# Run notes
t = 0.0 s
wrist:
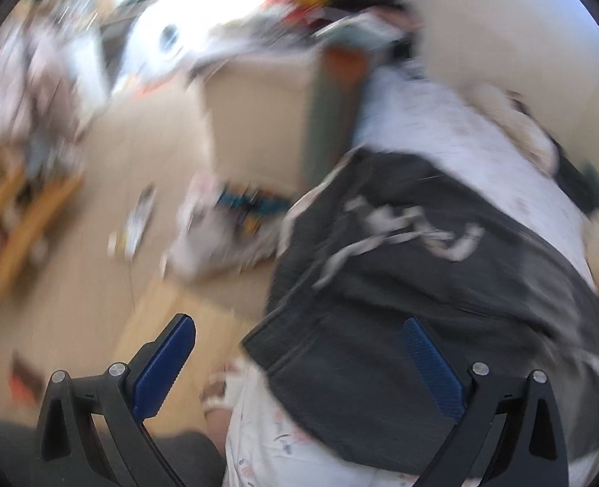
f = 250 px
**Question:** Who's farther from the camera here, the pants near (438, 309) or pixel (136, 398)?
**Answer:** the pants near (438, 309)

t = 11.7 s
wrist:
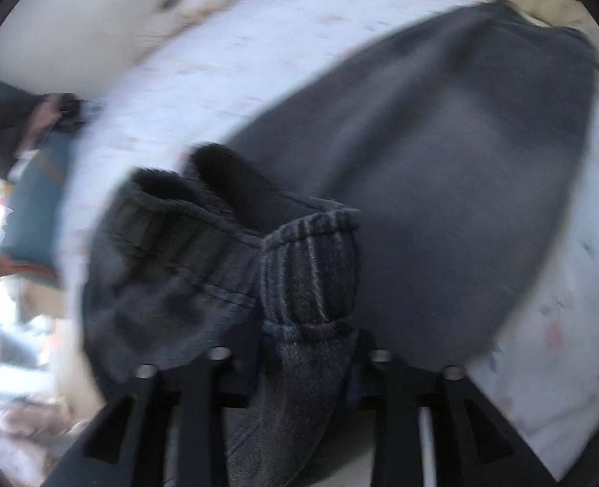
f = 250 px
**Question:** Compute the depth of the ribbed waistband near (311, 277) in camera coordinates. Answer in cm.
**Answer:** 8.0 cm

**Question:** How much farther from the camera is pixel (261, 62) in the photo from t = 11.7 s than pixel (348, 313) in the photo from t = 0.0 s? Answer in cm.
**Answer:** 6.8 cm

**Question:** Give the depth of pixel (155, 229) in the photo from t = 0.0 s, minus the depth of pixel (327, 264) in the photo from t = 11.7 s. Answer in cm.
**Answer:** 73.6 cm

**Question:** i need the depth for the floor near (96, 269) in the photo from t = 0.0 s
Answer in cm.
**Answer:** 67.9 cm

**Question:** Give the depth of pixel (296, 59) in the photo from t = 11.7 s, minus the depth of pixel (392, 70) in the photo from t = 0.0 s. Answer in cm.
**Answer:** -58.7 cm

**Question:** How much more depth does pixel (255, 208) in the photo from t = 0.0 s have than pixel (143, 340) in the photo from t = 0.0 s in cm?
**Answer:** 22.3 cm

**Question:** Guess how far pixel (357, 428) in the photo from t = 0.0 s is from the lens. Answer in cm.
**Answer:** 17.5 cm

